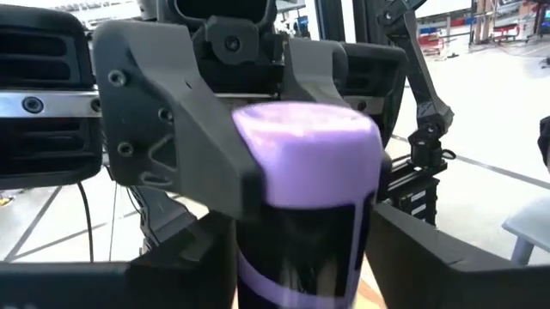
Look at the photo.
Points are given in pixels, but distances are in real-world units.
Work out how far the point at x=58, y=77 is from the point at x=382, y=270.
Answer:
~5.3 inches
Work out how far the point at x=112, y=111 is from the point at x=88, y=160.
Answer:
~1.5 inches
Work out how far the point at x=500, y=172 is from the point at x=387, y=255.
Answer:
~101.9 inches
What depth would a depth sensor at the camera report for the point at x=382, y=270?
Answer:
About 3.4 inches.
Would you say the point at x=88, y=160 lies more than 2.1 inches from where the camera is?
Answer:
yes
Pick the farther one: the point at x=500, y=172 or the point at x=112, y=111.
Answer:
Probably the point at x=500, y=172.
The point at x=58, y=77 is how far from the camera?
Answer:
I'd say 4.1 inches.
